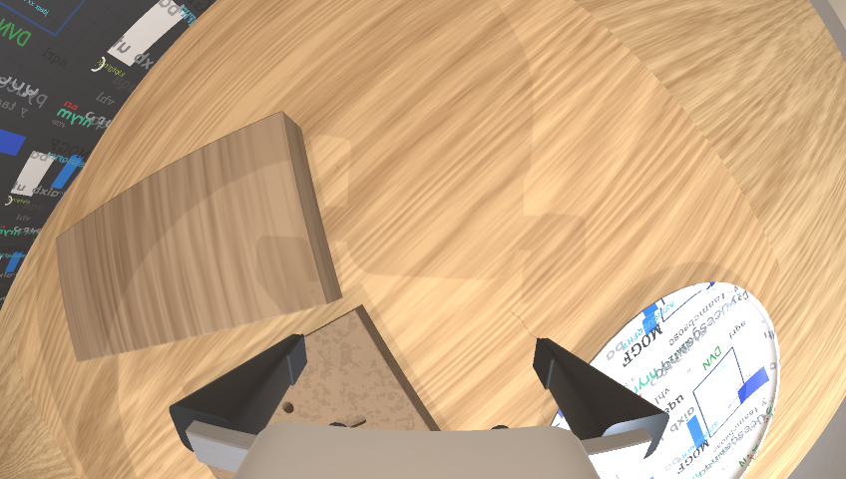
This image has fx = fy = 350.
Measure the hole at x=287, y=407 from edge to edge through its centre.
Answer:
roughly 0.3 inches
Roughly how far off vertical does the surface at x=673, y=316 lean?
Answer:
roughly 72 deg
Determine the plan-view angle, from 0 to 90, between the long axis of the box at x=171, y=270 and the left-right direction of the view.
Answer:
roughly 16 deg
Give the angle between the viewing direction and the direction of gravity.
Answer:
roughly 4 deg
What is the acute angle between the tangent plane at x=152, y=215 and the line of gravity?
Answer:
roughly 90 deg
